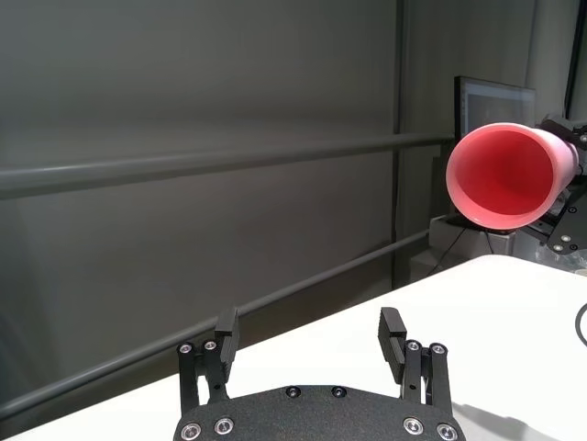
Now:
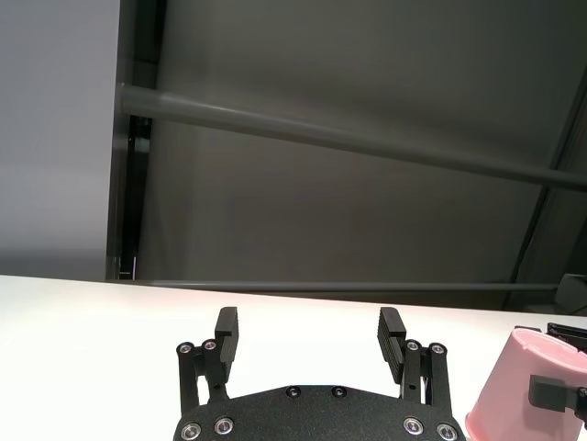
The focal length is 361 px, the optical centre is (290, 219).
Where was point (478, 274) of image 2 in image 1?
[365, 242]
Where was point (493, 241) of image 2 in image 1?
[369, 208]
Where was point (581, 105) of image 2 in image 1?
[401, 70]
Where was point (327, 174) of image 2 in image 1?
[193, 197]
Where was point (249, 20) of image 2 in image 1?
[38, 48]
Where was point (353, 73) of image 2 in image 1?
[187, 84]
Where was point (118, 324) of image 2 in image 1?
out of view
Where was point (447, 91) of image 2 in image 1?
[287, 82]
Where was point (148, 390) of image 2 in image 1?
out of view
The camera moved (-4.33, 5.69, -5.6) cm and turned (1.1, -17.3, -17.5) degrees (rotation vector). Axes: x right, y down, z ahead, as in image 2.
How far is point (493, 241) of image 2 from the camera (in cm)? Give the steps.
In image 1: (369, 208)
Lens distortion: small
Without the rotation = (369, 208) rotated by (-1.1, 17.3, 17.5) degrees = (492, 259)
Parallax in y = 259 - 241 = 18 px
Pixels from centre = 259 - 219 = 40 px
Depth = (focal length * move down - pixels from centre * move ahead) / parallax = (361 * 5.69 - 40 * (-5.6)) / 18 = (2054.09 - (-224)) / 18 = 2278.09 / 18 = 126.6 cm
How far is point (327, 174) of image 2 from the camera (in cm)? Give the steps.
In image 1: (193, 197)
Lens distortion: small
Without the rotation = (193, 197) rotated by (-1.1, 17.3, 17.5) degrees = (312, 194)
Parallax in y = 194 - 174 = 20 px
Pixels from centre = 194 - 219 = -25 px
Depth = (focal length * move down - pixels from centre * move ahead) / parallax = (361 * 5.69 - (-25) * (-5.6)) / 20 = (2054.09 - 140) / 20 = 1914.09 / 20 = 95.7 cm
